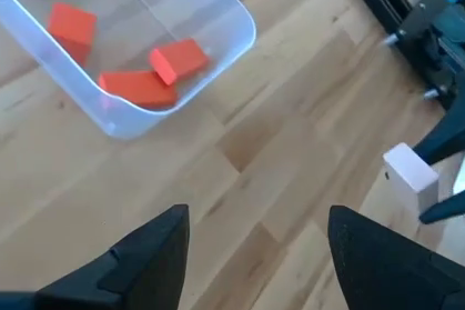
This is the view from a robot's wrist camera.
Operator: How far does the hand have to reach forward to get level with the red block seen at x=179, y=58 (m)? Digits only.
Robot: 0.227
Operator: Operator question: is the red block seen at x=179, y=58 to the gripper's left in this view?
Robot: Yep
